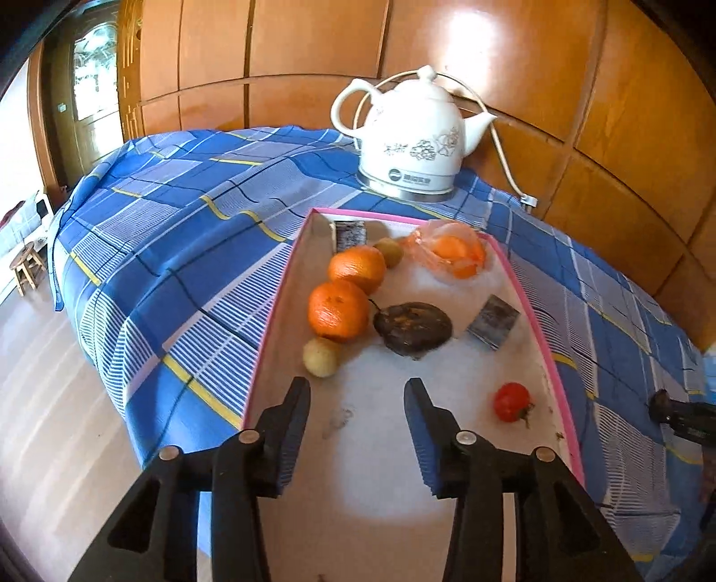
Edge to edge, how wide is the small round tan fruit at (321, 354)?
about 0.022m

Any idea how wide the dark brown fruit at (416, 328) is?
about 0.041m

